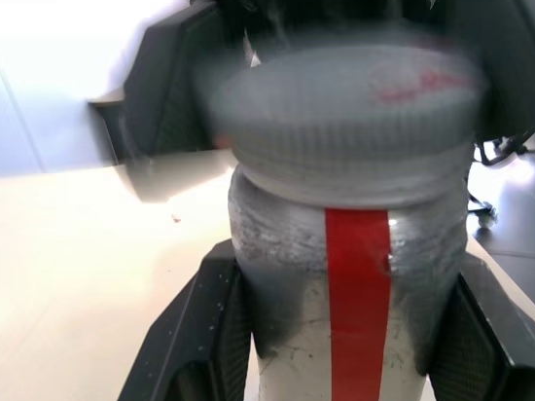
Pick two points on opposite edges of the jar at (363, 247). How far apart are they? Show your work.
Actual size: about 4.0 cm
Endpoints: (234, 247), (464, 247)
Size in the image = 464 - 234 = 230 px
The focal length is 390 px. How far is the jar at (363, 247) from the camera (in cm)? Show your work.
Depth = focal length * actual size / size in the image = 390 * 4.0 / 230 = 6.8 cm
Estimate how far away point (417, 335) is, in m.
0.069
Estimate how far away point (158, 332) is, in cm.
6.2
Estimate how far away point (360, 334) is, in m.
0.066
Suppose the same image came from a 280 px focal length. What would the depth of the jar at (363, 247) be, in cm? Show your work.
Depth = focal length * actual size / size in the image = 280 * 4.0 / 230 = 4.9 cm
